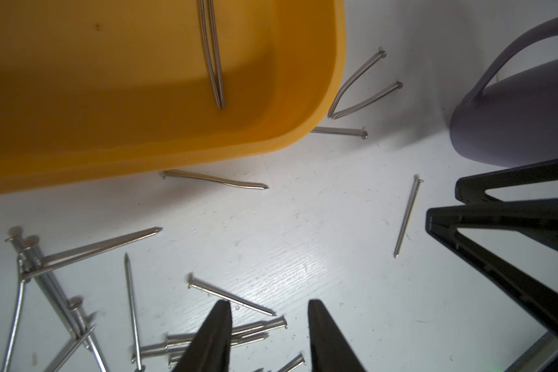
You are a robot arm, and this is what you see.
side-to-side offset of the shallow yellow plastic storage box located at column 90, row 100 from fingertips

109 mm to the left

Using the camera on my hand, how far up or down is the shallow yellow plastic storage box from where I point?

71 mm up

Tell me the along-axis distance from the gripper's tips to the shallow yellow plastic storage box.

76 mm

